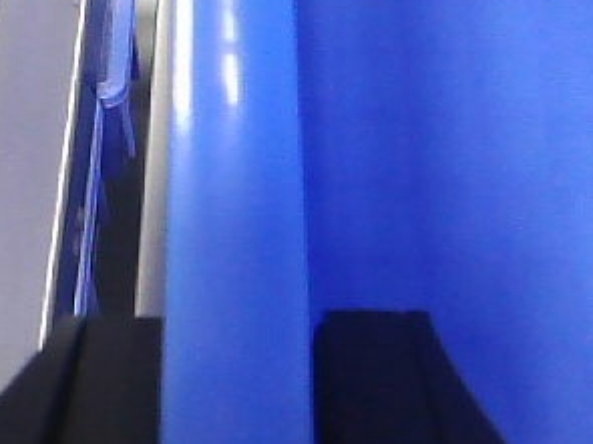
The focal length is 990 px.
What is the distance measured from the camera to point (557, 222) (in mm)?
292

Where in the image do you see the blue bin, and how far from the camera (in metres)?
(571, 175), 0.296 metres

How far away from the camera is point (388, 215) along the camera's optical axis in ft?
0.953

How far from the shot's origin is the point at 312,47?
30.9cm

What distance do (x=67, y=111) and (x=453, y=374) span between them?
0.908ft

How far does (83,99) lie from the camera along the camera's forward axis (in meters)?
0.365

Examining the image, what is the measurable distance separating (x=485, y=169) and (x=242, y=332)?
0.213 metres

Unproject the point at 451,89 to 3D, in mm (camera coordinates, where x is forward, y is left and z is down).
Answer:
(302, -47, -40)

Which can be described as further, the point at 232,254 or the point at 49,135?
the point at 49,135

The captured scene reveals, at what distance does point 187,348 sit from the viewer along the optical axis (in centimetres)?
9.2

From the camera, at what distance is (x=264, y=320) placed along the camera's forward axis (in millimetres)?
94

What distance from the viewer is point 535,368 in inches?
10.93

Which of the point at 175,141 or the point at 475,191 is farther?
the point at 475,191

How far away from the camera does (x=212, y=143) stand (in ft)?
0.358

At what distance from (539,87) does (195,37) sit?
0.206 m

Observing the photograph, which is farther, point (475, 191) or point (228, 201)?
point (475, 191)

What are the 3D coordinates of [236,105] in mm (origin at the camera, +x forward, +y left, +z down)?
(113, 7, -13)
